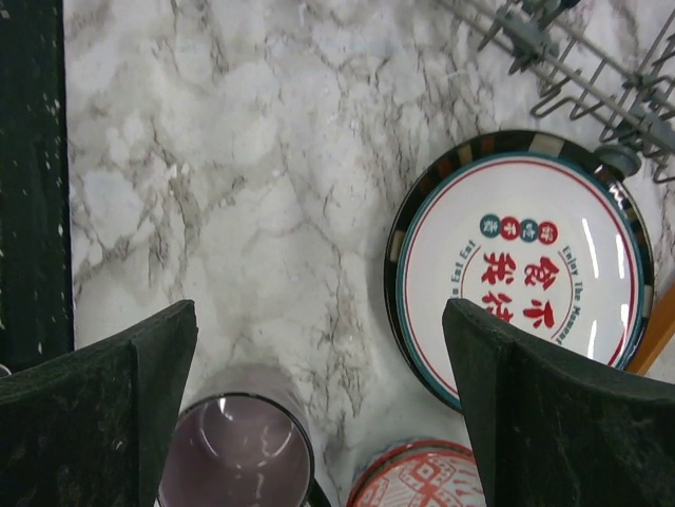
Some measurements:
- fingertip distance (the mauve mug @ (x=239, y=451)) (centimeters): 22.2
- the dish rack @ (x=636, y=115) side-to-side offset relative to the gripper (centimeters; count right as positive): 20.6
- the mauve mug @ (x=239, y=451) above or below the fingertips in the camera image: below
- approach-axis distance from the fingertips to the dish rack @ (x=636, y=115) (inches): 6.3
